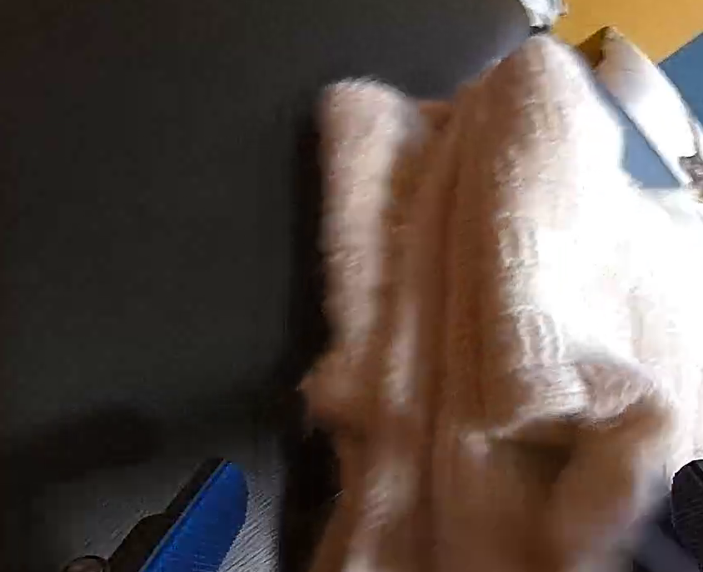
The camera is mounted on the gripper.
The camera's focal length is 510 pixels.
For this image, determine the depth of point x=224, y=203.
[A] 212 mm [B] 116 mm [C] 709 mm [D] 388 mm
A
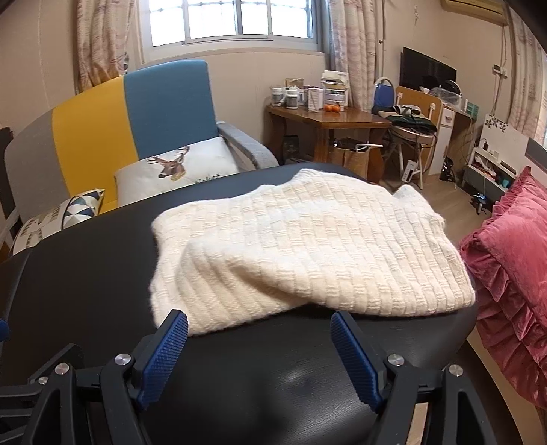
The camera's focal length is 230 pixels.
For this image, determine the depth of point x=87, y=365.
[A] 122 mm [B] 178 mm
B
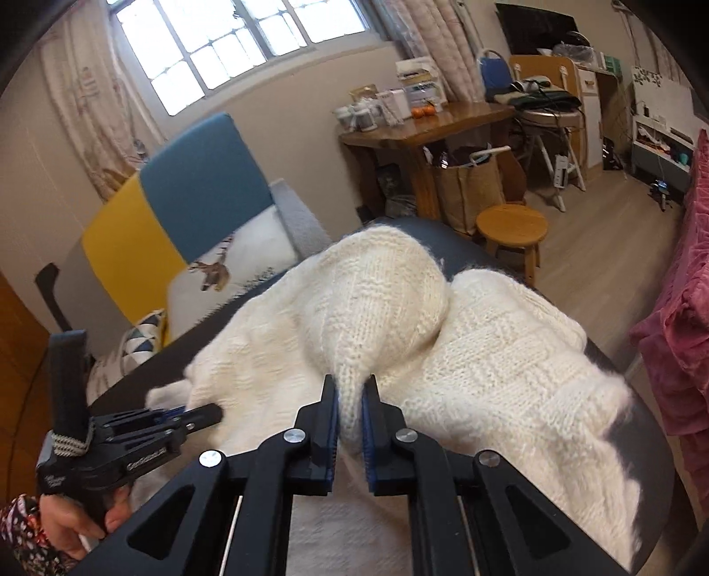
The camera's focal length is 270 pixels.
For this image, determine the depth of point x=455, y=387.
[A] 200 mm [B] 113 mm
B
